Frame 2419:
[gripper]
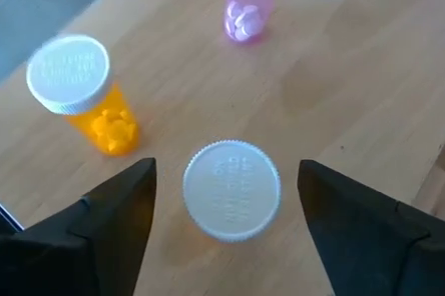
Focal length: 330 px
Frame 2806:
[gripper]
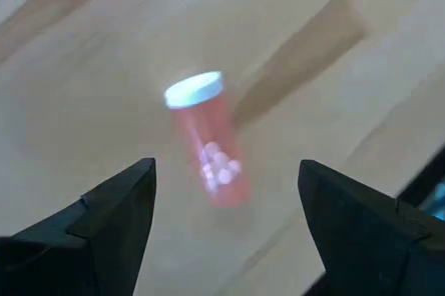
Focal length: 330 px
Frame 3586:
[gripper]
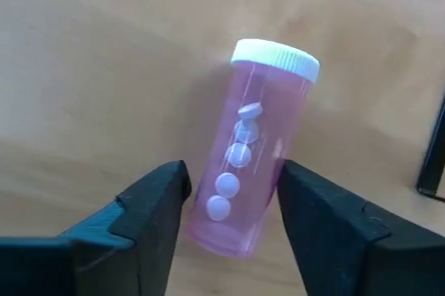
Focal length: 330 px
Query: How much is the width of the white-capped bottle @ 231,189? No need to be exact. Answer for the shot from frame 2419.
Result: Around 25 mm.
